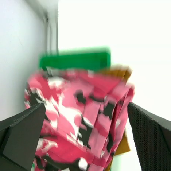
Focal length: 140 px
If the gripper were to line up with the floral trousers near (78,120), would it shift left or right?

left

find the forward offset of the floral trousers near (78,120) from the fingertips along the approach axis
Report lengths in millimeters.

74

